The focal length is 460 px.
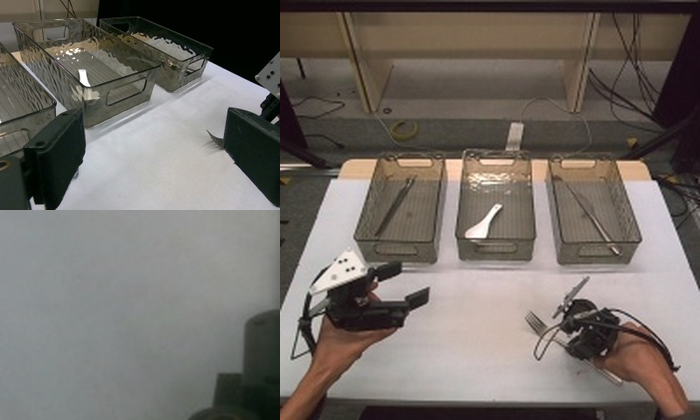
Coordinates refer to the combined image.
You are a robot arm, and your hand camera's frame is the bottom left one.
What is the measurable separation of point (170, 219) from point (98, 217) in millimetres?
17

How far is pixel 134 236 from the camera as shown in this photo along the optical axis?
0.11 metres

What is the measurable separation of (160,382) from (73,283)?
0.105 feet

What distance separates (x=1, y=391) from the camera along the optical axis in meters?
0.13

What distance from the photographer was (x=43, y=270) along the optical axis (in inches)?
4.75

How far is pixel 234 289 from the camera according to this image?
10.8 cm

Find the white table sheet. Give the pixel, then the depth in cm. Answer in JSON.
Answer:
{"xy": [22, 221], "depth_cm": 12.1}

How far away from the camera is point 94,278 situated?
11.7 cm

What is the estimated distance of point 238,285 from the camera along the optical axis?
108 mm

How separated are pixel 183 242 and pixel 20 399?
5.7 cm

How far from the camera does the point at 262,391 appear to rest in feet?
0.22

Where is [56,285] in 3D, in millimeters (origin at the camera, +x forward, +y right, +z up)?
(120, -19, 7)

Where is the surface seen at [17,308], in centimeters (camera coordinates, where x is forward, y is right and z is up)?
(12.3, -2.8, 0.2)

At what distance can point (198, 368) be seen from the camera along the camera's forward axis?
4.42 inches
